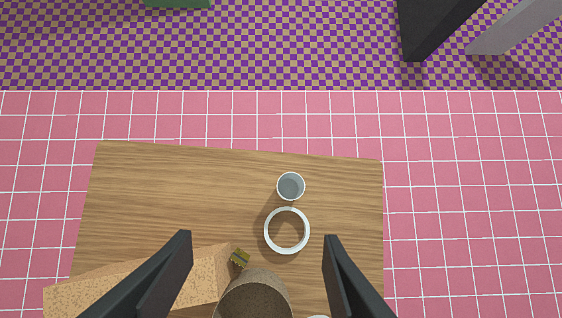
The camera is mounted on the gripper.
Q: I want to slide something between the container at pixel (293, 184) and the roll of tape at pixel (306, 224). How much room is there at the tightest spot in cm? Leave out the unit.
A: 1.2
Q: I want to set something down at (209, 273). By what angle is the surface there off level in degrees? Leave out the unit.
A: 0
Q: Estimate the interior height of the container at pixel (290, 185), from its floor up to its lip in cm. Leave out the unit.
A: 8.0
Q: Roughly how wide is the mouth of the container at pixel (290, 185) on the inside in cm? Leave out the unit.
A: 4.8
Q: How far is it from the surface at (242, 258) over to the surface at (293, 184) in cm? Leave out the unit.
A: 17.5
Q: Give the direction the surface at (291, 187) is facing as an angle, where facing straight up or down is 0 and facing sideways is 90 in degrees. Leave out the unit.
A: 0
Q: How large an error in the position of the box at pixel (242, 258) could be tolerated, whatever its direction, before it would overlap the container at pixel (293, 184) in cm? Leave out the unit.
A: 12.8
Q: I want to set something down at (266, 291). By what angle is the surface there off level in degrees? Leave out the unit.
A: 0
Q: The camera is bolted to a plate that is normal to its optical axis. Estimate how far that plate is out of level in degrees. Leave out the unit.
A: 11
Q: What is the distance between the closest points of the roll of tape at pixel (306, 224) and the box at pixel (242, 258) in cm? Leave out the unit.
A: 4.3
